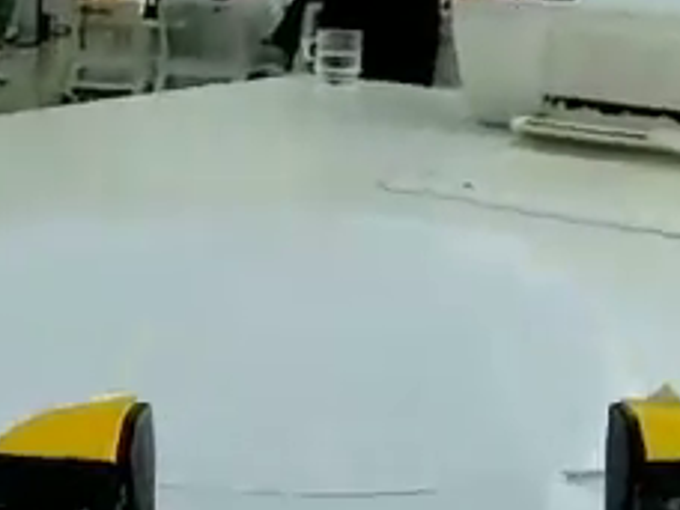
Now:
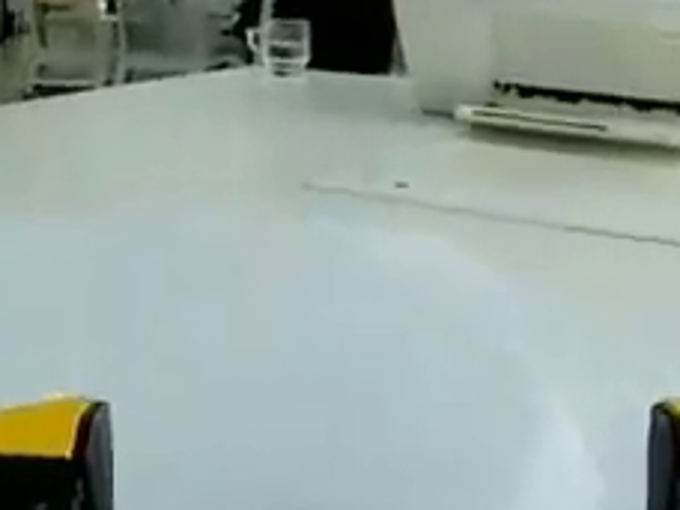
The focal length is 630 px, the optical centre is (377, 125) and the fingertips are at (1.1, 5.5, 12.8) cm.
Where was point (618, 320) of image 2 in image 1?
[669, 306]
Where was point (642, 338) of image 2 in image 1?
out of view
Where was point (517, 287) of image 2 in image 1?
[579, 277]
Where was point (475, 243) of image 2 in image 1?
[530, 241]
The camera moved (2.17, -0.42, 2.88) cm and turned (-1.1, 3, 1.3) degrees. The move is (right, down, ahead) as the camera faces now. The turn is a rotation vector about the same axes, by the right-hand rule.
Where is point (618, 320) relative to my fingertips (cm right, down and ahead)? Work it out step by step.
In image 1: (669, 306)
Lens distortion: too large to triangulate
Estimated depth ≈ 23.0 cm
Right of the camera ≈ 9.6 cm
Down from the camera ≈ 7.8 cm
From the fingertips = (right, down, depth) - fingertips = (9.6, 7.8, 23.0) - (1.1, 5.5, 12.8) = (8.5, 2.3, 10.2) cm
Between the fingers? no
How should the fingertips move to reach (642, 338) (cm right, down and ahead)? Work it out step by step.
In image 1: out of view, so can't triangulate
Estimated depth ≈ 21.5 cm
Right of the camera ≈ 10.1 cm
Down from the camera ≈ 8.1 cm
From the fingertips = (right, down, depth) - fingertips = (10.1, 8.1, 21.5) - (1.1, 5.5, 12.8) = (9.0, 2.6, 8.7) cm
Between the fingers? no
